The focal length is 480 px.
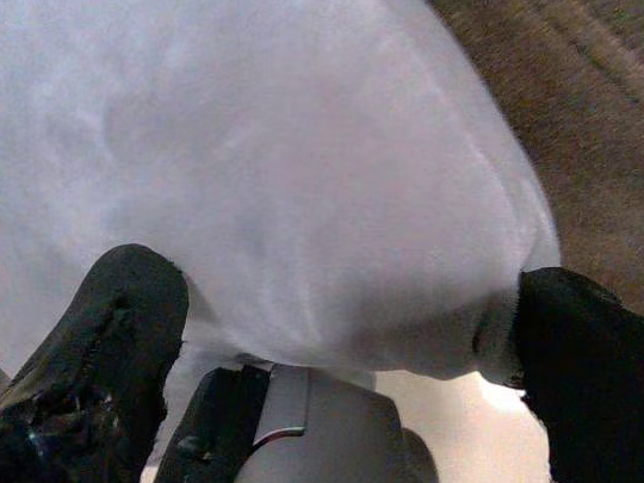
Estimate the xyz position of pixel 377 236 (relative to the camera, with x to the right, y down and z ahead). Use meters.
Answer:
(0.010, -0.001, 0.089)

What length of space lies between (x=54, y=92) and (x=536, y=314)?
10.7 cm

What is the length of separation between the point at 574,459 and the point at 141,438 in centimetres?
6.8

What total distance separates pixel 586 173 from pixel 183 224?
0.09 m

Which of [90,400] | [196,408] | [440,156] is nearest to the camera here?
[90,400]

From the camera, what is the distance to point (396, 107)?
0.08 meters

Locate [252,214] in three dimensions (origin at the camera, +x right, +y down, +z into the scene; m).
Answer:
(-0.014, -0.005, 0.096)

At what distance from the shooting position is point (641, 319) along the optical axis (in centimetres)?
7.7

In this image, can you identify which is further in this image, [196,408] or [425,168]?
[196,408]

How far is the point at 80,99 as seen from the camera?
99 mm

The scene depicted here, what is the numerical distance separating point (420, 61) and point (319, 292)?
0.05m

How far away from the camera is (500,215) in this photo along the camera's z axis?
85 mm

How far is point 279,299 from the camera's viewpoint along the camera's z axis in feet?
0.34

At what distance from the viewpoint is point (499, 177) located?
0.273 ft

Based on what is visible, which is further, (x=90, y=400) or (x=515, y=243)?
(x=515, y=243)

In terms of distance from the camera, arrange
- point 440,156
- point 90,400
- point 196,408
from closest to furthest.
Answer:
point 90,400, point 440,156, point 196,408

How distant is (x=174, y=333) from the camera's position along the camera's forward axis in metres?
0.09

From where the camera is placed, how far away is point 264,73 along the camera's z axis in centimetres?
8.3

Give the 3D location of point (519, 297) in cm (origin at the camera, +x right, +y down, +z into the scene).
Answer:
(3.7, 1.0, 9.1)

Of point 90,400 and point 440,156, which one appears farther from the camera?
point 440,156

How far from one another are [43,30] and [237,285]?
67 mm

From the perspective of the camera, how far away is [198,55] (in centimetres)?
8.6

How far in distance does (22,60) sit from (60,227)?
38 millimetres
